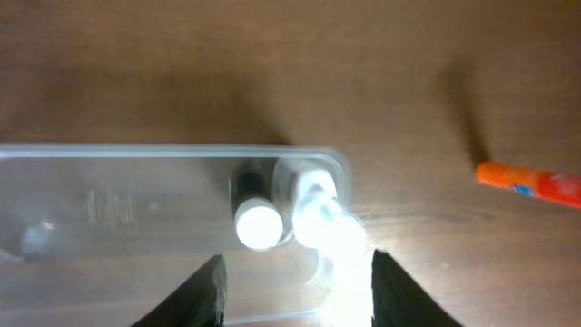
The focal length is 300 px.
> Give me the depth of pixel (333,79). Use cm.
Its depth is about 31 cm.
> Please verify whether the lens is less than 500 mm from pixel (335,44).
yes
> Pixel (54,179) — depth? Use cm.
The camera is 28 cm from pixel (54,179).
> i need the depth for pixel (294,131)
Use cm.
I'd estimate 31 cm.
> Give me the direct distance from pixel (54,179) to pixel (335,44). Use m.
Straight line: 0.31 m.
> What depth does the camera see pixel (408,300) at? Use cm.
Roughly 7 cm.
